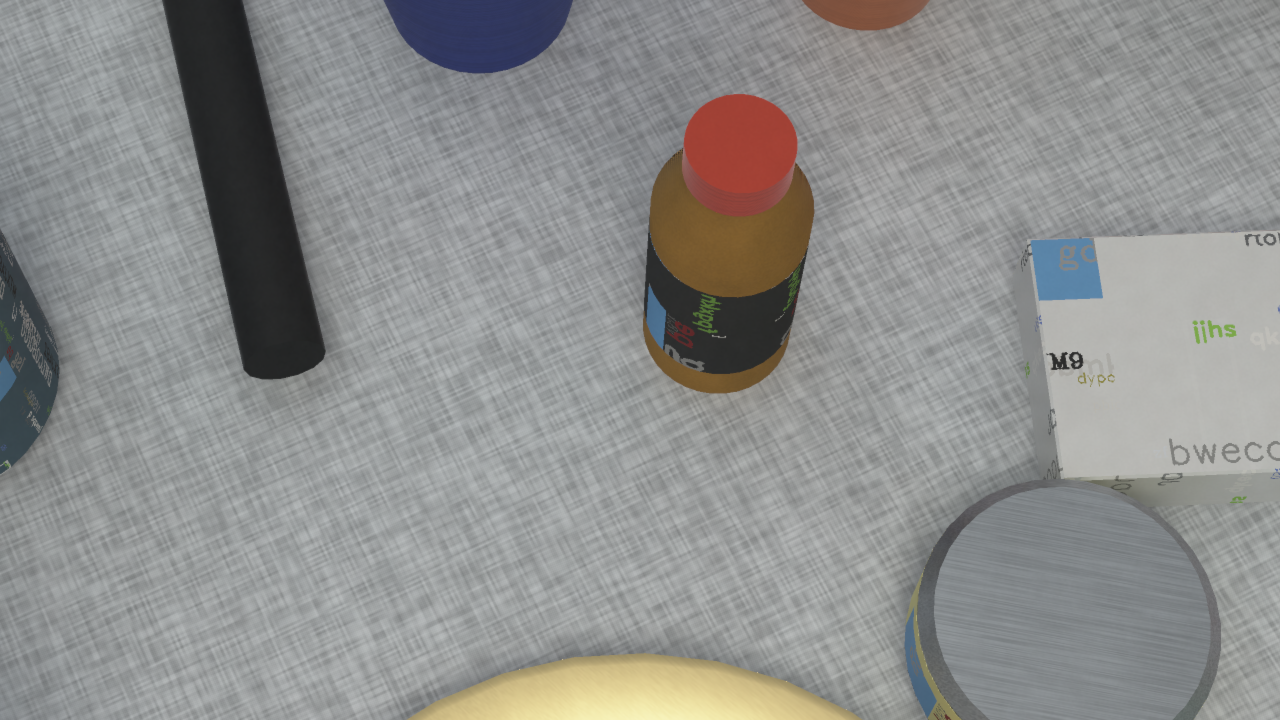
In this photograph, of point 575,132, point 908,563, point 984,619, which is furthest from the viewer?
point 575,132

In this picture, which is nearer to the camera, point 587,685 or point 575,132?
point 587,685

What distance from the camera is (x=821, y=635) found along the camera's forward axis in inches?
25.59

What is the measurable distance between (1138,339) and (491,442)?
19.6 centimetres

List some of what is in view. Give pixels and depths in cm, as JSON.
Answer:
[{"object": "bottle", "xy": [727, 247], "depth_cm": 60.1}]

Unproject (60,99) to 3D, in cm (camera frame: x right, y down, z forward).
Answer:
(-18.7, -8.4, 71.7)

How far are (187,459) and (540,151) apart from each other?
14.9cm

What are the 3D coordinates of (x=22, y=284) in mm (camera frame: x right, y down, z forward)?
(-175, -21, 631)

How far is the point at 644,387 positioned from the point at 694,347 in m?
0.034

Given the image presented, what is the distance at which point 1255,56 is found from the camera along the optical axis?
735 millimetres

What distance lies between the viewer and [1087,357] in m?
0.660

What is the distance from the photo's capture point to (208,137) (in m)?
0.686

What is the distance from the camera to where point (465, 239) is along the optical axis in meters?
0.700

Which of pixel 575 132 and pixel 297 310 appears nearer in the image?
pixel 297 310

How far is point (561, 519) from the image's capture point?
2.174ft

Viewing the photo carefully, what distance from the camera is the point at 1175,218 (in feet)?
2.329

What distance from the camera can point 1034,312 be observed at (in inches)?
26.37

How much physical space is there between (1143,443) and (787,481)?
0.105m
